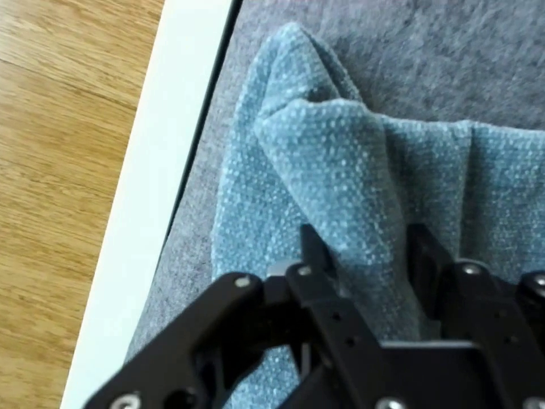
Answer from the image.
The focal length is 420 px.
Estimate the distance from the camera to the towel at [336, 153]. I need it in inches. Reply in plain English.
About 5.5 inches from the camera.
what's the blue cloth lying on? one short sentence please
the blue cloth is lying on a grey fabric-like surface.
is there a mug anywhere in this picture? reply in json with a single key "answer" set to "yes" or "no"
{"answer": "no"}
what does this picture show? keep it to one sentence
a black robotic gripper is over a folded light blue cloth on a grey surface, with a white edge and light wood grain off to the left.
